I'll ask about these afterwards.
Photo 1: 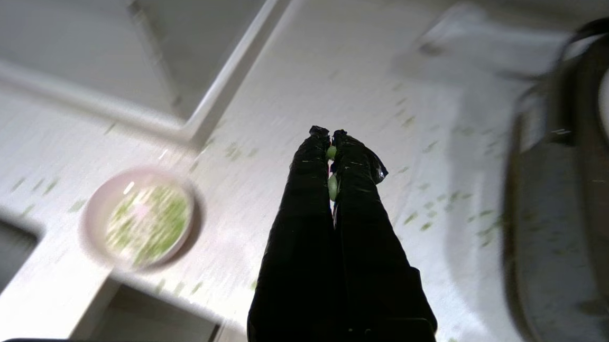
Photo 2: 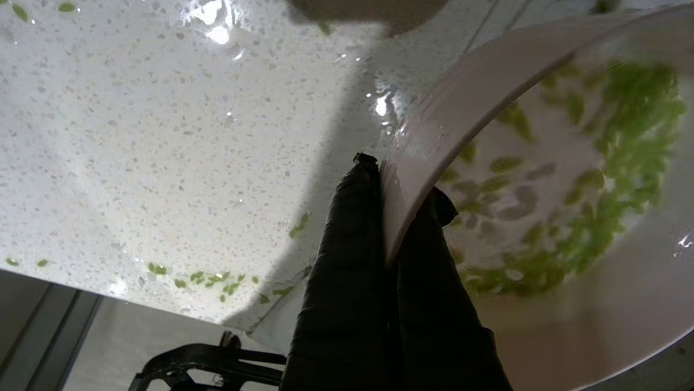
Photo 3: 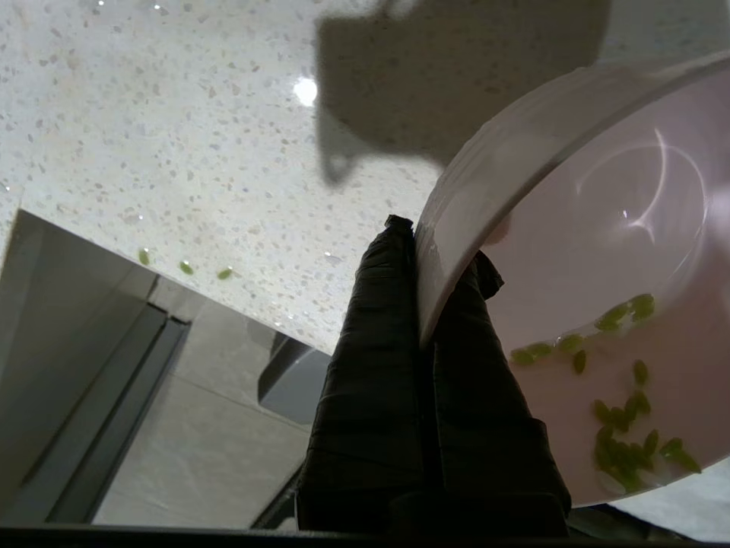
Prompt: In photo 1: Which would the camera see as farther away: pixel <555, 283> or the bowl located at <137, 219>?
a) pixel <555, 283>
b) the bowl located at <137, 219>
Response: b

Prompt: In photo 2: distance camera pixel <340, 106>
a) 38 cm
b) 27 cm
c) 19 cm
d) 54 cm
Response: b

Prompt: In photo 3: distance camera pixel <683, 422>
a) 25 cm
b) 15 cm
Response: b

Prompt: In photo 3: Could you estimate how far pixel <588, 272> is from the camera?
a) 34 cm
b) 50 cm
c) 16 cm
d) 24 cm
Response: c

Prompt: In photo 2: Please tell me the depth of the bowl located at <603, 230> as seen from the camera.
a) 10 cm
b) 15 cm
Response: b

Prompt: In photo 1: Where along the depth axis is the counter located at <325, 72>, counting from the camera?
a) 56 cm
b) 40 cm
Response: a

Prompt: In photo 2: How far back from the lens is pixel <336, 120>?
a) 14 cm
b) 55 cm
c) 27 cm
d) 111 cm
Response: c

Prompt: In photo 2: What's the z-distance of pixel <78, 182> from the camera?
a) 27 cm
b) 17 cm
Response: a

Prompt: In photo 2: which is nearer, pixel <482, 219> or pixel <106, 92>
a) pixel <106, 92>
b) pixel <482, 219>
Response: b

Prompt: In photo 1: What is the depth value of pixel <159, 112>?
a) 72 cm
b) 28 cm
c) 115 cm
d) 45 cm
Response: d

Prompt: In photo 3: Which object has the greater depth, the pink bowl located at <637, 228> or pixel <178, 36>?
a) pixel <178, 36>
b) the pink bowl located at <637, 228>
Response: a

